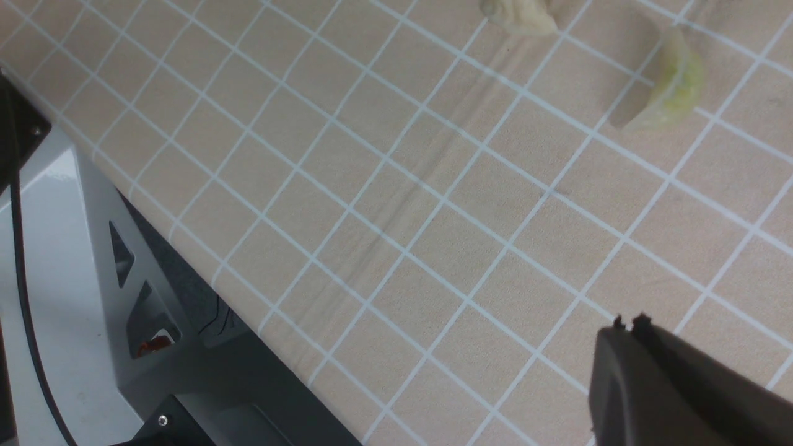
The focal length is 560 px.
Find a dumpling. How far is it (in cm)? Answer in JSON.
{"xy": [533, 23], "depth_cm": 34.8}
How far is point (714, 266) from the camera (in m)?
0.30
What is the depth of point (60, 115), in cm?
45.0
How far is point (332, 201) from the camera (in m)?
0.37
